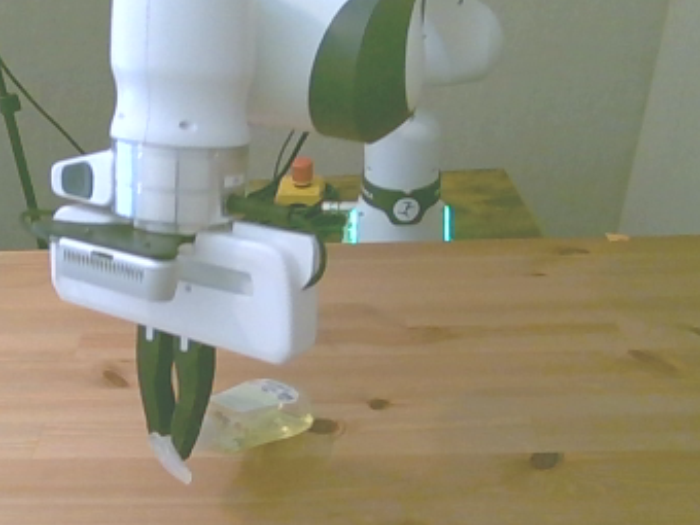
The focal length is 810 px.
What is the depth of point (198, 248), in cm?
49.7
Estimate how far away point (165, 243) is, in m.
0.50
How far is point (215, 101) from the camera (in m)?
0.47
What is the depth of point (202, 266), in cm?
50.2
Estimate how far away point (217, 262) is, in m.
0.49
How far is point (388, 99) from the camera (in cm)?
50.6
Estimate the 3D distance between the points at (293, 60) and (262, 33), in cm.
2.7
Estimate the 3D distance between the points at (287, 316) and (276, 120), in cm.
14.8
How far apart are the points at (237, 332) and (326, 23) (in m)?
0.20
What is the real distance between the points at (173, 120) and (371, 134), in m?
0.14
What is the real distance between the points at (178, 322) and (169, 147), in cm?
11.5
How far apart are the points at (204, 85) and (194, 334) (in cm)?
15.6
